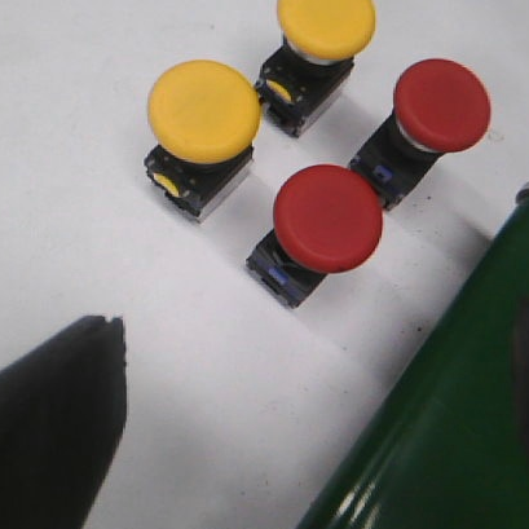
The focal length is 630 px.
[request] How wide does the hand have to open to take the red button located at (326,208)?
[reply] Roughly 37 millimetres
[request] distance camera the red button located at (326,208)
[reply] Roughly 213 millimetres
